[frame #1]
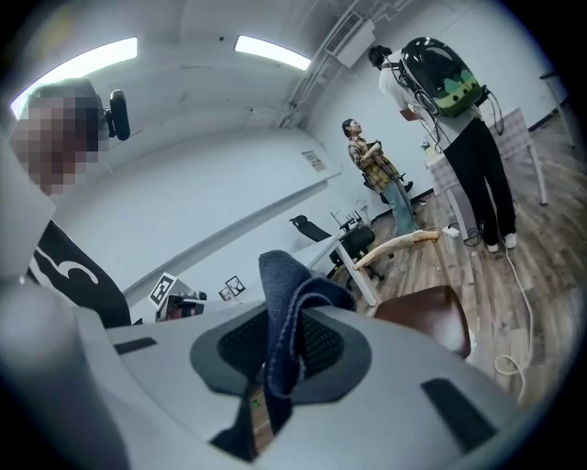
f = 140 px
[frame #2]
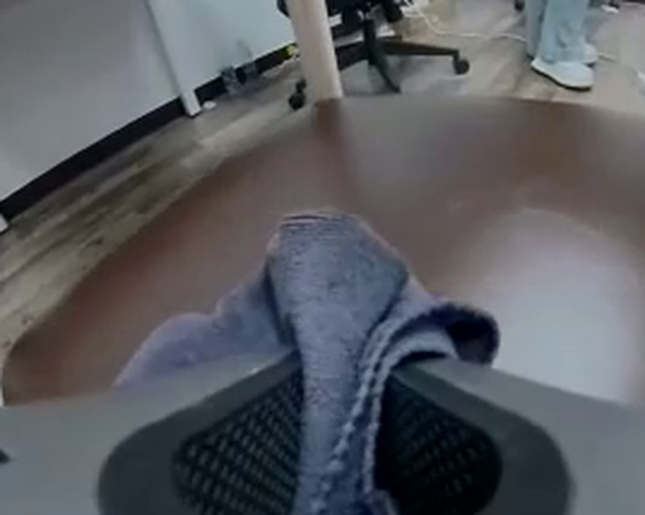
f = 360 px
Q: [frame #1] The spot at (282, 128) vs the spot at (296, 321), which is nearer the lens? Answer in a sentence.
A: Looking at the spot at (282, 128) and the spot at (296, 321), what sits nearer the lens is the spot at (296, 321).
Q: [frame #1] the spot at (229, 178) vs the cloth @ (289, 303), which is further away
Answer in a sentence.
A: Out of the spot at (229, 178) and the cloth @ (289, 303), the one further from the camera is the spot at (229, 178).
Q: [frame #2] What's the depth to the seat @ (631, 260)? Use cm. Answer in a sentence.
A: The distance between the lens and the seat @ (631, 260) is 13.2 cm.
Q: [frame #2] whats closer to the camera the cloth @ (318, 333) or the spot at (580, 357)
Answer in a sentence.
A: From the camera's viewpoint, the closer of the cloth @ (318, 333) and the spot at (580, 357) is the cloth @ (318, 333).
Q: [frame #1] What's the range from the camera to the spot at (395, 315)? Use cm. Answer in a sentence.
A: Measured from the camera, the spot at (395, 315) is 46.0 cm away.
